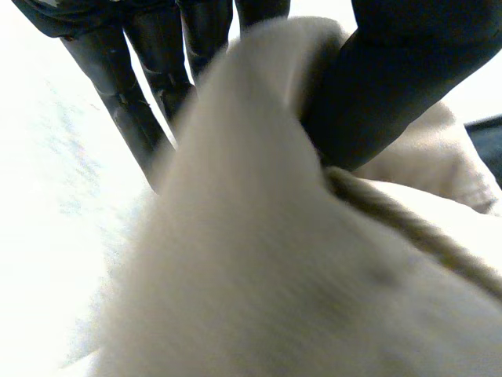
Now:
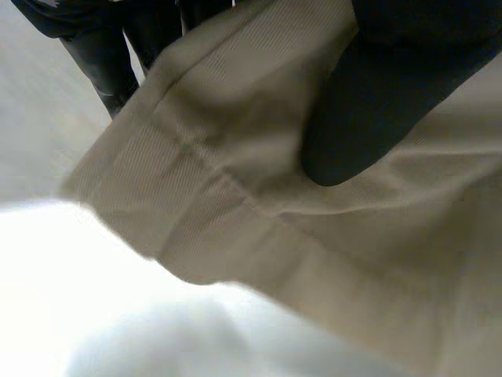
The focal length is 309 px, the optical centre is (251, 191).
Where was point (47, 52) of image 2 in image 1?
out of view
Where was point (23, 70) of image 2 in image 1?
out of view
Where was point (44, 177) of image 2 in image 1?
out of view
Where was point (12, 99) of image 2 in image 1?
out of view
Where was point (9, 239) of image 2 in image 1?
out of view
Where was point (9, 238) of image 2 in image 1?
out of view
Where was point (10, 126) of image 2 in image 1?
out of view
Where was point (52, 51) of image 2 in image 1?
out of view
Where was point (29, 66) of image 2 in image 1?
out of view
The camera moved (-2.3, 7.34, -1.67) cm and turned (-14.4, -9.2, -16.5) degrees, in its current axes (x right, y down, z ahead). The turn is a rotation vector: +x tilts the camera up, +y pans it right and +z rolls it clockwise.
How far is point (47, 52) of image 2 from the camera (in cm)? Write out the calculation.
In image 1: out of view, so can't triangulate
Depth ≈ 50.7 cm
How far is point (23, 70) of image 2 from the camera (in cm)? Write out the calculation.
In image 1: out of view, so can't triangulate
Depth ≈ 50.0 cm
